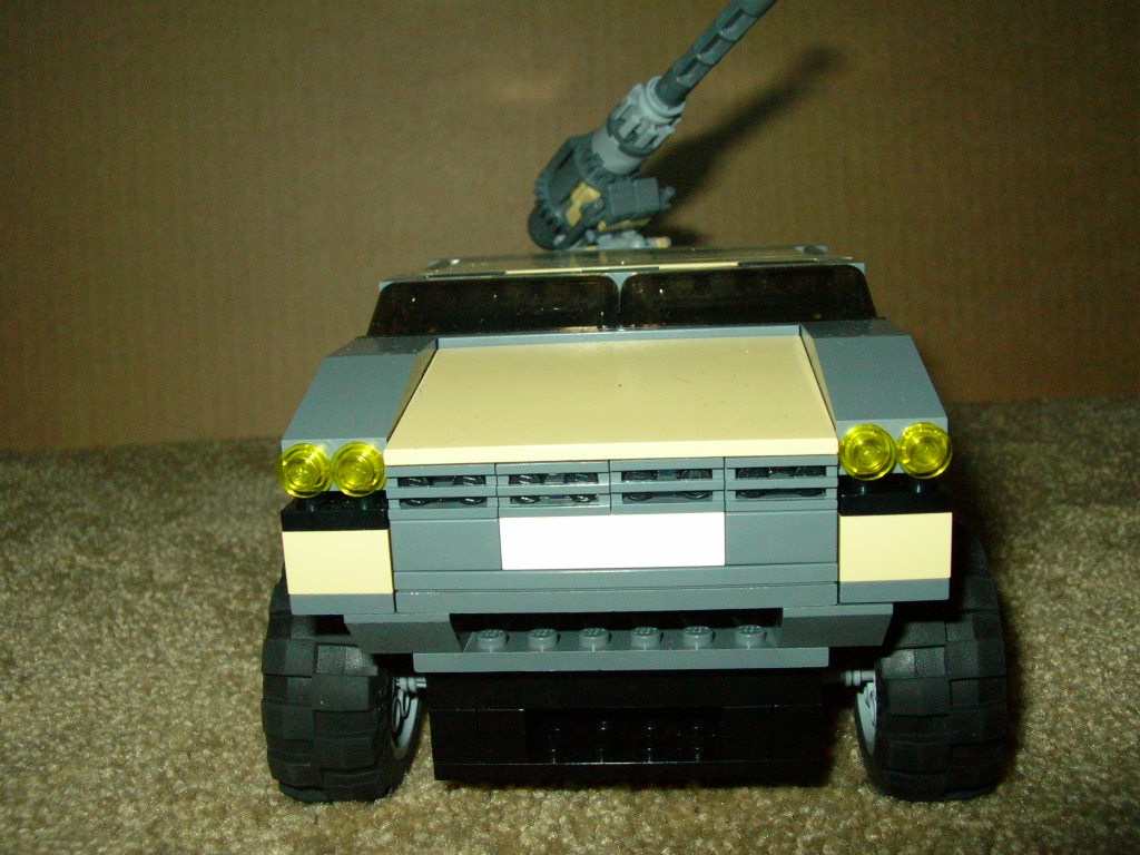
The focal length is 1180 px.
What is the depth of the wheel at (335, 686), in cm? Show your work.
Edge pixels: (282, 573), (283, 792)
Real size ≈ 4.4 cm
Apparent size = √((283 − 282)² + (792 − 573)²) = 219 px
Distance = focal length × real size ÷ apparent size = 1180 × 4.4 ÷ 219 = 23.7 cm
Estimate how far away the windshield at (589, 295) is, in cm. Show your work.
Edge pixels: (372, 311), (869, 292)
Real size ≈ 9.5 cm
Apparent size = √((869 − 372)² + (311 − 292)²) = 497 px
Distance = focal length × real size ÷ apparent size = 1180 × 9.5 ÷ 497 = 22.6 cm
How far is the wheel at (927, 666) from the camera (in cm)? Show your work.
Edge pixels: (958, 530), (976, 795)
Real size ≈ 5.1 cm
Apparent size = √((976 − 958)² + (795 − 530)²) = 266 px
Distance = focal length × real size ÷ apparent size = 1180 × 5.1 ÷ 266 = 22.6 cm
